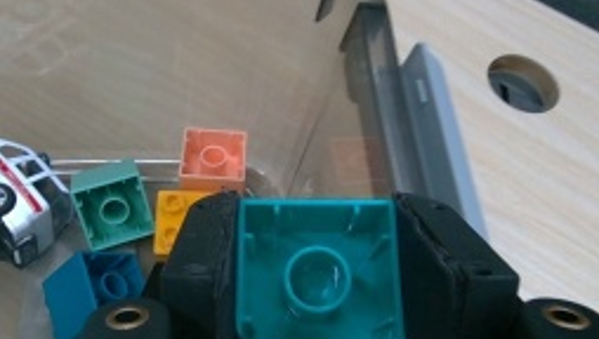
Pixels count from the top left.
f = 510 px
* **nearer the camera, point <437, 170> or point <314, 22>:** Point <437, 170>
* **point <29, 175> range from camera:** 8.7 inches
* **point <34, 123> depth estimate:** 10.9 inches
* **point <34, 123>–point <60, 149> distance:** 0.9 inches
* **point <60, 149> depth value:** 10.7 inches
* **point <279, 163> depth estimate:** 11.0 inches
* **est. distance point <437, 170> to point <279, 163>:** 4.8 inches
